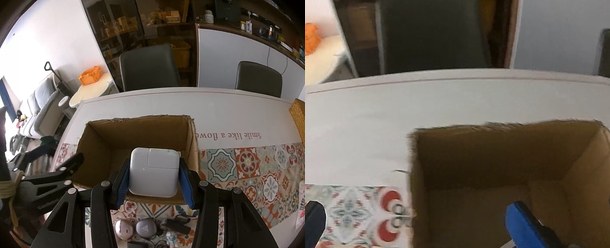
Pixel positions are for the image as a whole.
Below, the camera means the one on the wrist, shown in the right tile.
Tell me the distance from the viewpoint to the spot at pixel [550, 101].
It's 47.3 cm away.
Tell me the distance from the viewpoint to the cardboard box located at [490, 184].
It's 31.0 cm away.
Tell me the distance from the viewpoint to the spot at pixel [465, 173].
It's 27.8 cm away.
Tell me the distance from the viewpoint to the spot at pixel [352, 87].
It's 49.1 cm away.
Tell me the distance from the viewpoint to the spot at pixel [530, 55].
It's 101.1 cm away.
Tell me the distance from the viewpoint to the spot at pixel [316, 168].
It's 34.1 cm away.
